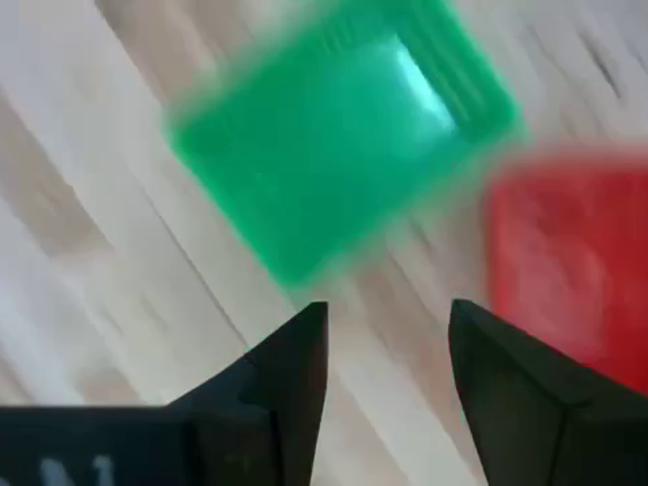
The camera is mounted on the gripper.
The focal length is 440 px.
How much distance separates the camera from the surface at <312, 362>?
8.1 cm

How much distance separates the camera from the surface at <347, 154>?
28.4 cm

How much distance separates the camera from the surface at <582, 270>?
27.7 cm

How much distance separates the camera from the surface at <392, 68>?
27.2 cm

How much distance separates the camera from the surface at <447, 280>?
29.3 cm

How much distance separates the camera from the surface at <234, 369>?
7.1 cm

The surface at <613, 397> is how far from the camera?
5.8 cm

